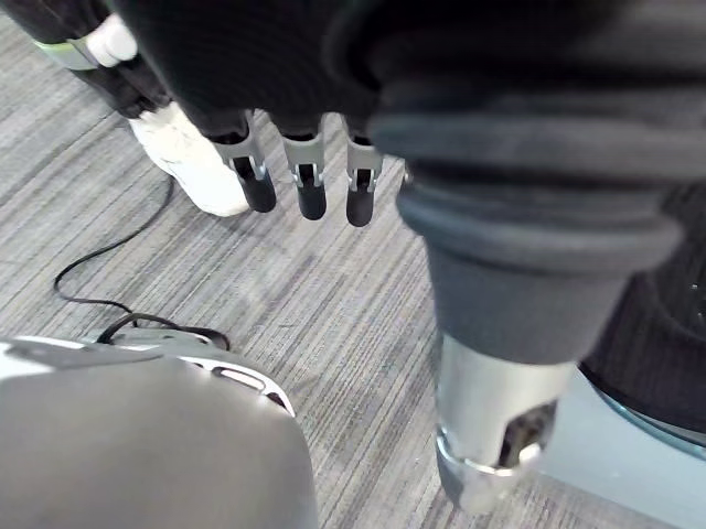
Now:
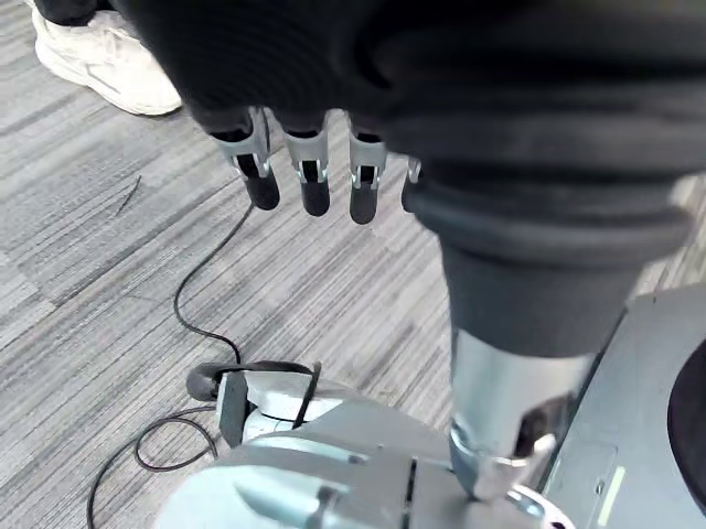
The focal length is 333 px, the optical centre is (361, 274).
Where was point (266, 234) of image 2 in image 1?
[136, 185]
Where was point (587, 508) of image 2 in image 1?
hidden
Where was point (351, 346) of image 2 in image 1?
[245, 291]
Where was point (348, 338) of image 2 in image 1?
[241, 284]
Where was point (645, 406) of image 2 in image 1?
hidden
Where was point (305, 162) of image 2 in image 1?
on the gripper
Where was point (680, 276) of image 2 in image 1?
hidden
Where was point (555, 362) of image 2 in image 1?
on the gripper
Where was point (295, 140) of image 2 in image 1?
on the gripper
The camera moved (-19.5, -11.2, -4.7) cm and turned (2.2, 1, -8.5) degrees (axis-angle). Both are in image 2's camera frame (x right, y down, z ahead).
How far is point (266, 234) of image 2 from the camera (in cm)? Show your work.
Match in image 1: (136, 185)
Lens distortion: small
With the camera's turn undone = (136, 185) rotated by (-2.2, -1, 8.5) degrees = (145, 165)
Parallax in x = 145 - 266 = -121 px
Pixels from centre = 145 - 361 = -216 px
Depth = (focal length * move right - pixels from centre * move ahead) / parallax = (333 * (-19.5) - (-216) * (-4.7)) / (-121) = (-6493.5 - 1015.2) / (-121) = -7508.7 / (-121) = 62.1 cm
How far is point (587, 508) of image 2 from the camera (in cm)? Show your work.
Match in image 1: hidden, so can't triangulate
Depth by eye ~ 51.1 cm
